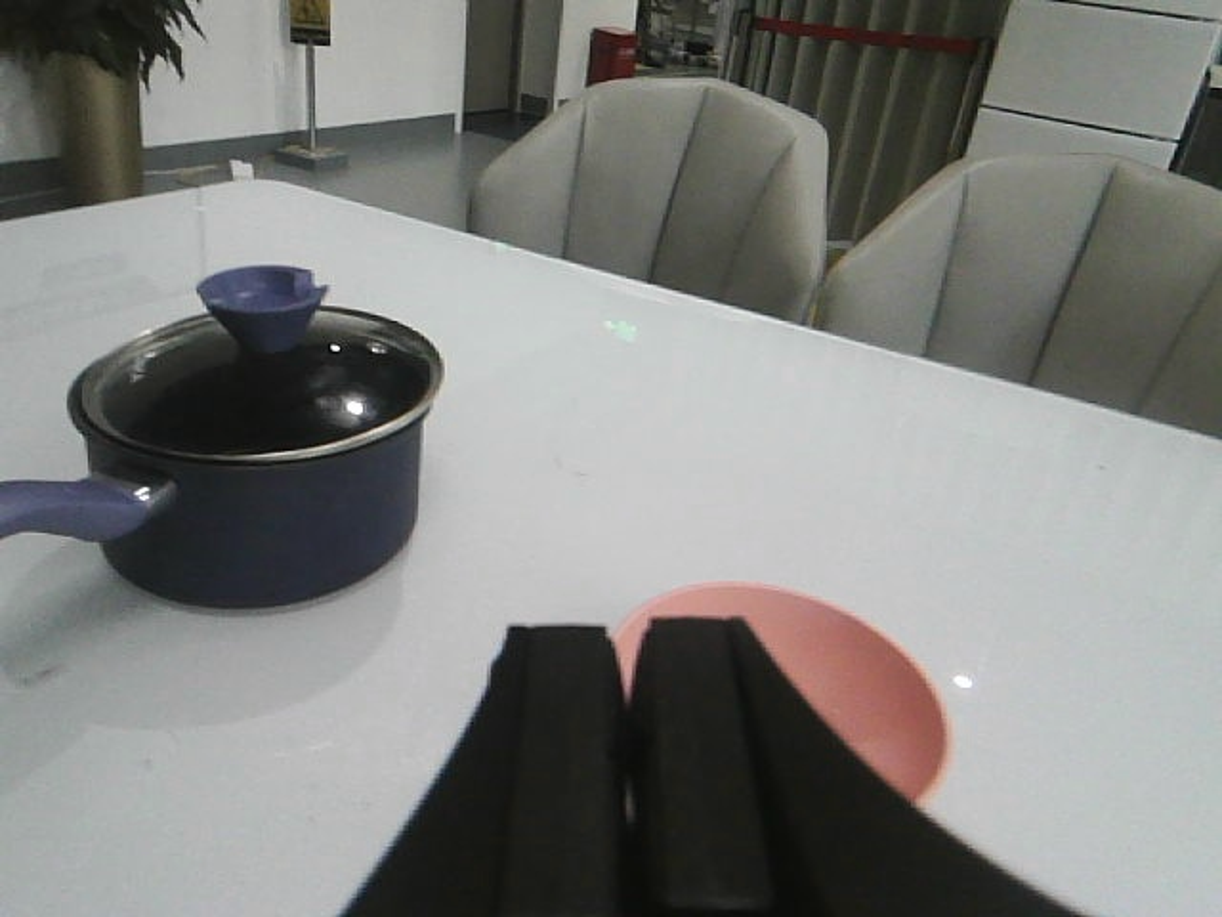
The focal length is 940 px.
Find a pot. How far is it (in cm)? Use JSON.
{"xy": [193, 514], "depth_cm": 40.9}
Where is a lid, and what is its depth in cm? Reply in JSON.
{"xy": [350, 352], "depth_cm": 53.3}
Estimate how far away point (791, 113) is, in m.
1.202
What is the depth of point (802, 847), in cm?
7.1
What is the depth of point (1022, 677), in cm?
48.0
